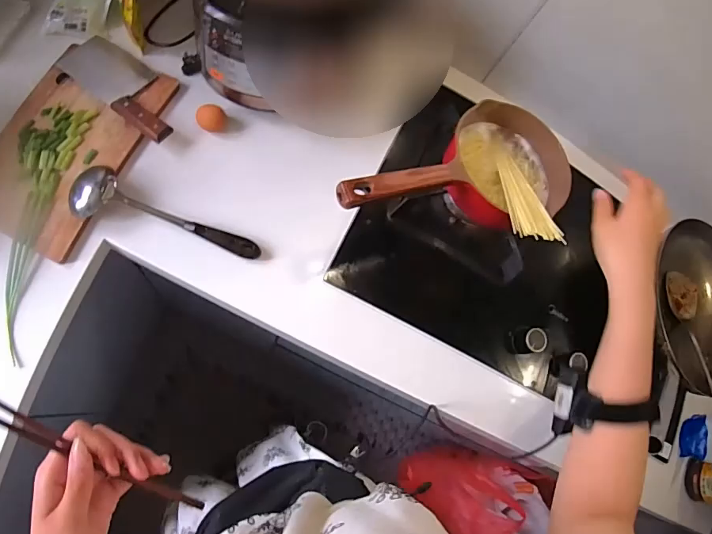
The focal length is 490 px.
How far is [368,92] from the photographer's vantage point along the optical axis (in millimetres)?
789

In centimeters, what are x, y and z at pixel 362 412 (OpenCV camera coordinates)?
(2.1, 45.0, 146.0)

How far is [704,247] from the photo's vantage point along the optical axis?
75.8cm

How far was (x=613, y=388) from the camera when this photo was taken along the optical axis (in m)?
0.38

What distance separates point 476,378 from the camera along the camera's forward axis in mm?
714

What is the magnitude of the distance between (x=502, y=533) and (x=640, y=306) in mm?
875

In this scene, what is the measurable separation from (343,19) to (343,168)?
0.24 m

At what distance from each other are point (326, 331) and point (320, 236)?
0.459ft

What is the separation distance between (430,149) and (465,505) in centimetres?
91.9

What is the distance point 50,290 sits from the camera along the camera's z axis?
60.5 centimetres

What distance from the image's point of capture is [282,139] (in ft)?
2.43

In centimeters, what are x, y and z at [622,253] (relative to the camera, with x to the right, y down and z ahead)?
(24.3, -1.9, 39.7)

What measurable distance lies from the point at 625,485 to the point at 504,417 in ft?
1.21

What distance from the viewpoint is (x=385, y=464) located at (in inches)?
56.89

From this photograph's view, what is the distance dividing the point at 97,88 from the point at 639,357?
0.84 metres

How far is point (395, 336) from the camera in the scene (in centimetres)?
70.8

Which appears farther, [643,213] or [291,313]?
[291,313]

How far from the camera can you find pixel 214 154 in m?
0.73

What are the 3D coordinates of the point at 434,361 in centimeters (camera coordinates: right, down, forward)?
(11.7, 13.9, 70.9)
